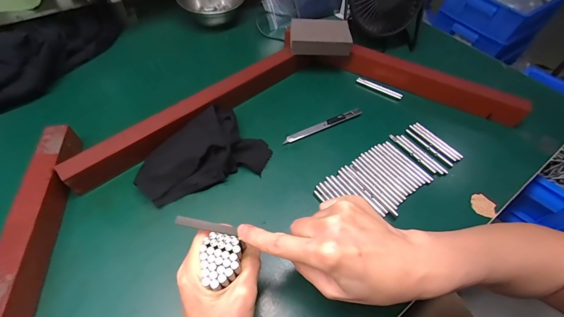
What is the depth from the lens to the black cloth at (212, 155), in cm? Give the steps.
Edge pixels: (141, 191), (235, 116)
True size parallel to the image plane: about 15.2 cm
Size in pixels = sqrt((235 - 141)^2 + (191 - 116)^2) = 120 px
Focal length: about 280 px
Depth = focal length * true size / size in pixels = 280 * 15.2 / 120 = 35.5 cm
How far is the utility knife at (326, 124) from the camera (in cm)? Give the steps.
Edge pixels: (283, 142), (361, 111)
True size parallel to the image plane: about 12.3 cm
Size in pixels = sqrt((361 - 283)^2 + (142 - 111)^2) = 84 px
Depth = focal length * true size / size in pixels = 280 * 12.3 / 84 = 41.0 cm
